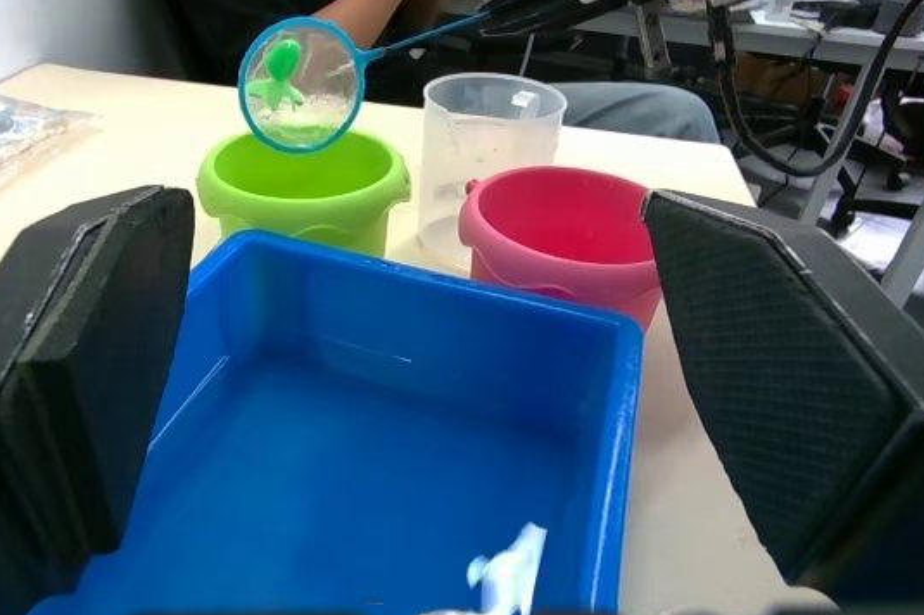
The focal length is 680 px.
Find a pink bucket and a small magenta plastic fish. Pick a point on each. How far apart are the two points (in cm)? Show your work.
Pink bucket: pixel (553, 232), depth ≈ 37.9 cm
Small magenta plastic fish: pixel (282, 63), depth ≈ 34.8 cm
Difference in the image plane ≈ 17.2 cm
Depth difference = 37.9 − 34.8 = 3.1 cm
Straight-line distance = √(difference in the image plane² + depth difference²) = √(17.2² + 3.1²) = 17.5 cm
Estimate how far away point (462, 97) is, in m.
0.371
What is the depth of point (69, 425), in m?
0.060
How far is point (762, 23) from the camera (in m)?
1.081
